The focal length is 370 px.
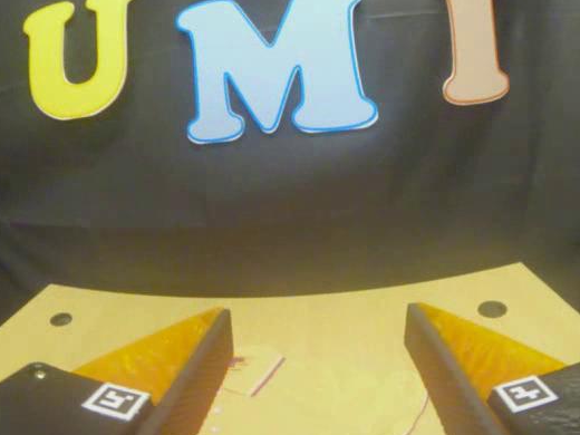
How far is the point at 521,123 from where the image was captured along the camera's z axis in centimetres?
59.1

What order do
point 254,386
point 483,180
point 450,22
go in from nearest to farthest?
1. point 254,386
2. point 450,22
3. point 483,180

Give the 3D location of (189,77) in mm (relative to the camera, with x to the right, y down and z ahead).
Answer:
(-200, -296, 618)

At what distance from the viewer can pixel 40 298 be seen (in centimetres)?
70.7

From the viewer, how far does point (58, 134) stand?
667mm

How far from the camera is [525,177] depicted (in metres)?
0.629

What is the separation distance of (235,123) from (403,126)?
31.4 cm

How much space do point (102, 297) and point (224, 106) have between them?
55.9 cm

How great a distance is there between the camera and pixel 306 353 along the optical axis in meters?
0.551

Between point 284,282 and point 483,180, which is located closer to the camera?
point 483,180

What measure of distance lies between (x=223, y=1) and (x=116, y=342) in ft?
2.499

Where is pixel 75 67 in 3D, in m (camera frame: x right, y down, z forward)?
(-0.491, -0.349, 0.629)

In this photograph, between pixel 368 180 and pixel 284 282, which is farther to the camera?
pixel 284 282

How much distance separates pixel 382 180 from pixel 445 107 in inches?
7.92

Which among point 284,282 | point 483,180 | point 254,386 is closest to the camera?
point 254,386

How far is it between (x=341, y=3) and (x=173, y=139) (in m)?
0.441

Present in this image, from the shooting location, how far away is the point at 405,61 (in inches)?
22.56

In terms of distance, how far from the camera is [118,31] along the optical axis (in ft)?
1.944

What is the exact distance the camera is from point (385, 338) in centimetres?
55.3

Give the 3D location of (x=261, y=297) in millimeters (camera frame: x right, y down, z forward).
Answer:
(-62, 196, 752)

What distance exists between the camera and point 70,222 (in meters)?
0.737

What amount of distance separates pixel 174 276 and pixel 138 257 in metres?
0.093

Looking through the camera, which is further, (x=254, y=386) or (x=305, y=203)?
(x=305, y=203)
